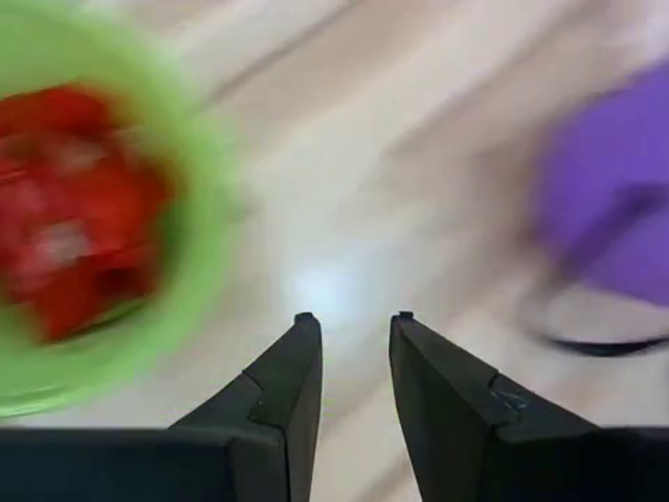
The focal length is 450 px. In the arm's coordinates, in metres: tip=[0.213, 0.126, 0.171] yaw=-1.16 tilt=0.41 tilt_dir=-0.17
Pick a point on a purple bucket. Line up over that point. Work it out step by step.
Purple bucket: pixel (664, 137)
Going straight down, the gripper lands at: (266, 282)
Error right in the image ≈ 0.186 m
Error up in the image ≈ 0.077 m
Image right, in the arm's axes = (cos(yaw), sin(yaw)) = (cos(-1.16), sin(-1.16)) = (0.399, -0.917)
Image up, in the arm's axes = (-sin(yaw), cos(yaw)) = (0.917, 0.399)
Move = error right × image right + error up × image up = 0.186 × (0.399, -0.917) + 0.077 × (0.917, 0.399) = (0.145, -0.140) m
Goal = tip + move = (0.213, 0.126) + (0.145, -0.140) = (0.358, -0.014) m
Distance to move = √(0.145² + (-0.140)²) = 0.202 m
Lined up before moving (within 0.02 m)? 0.202 ≥ 0.02, so no
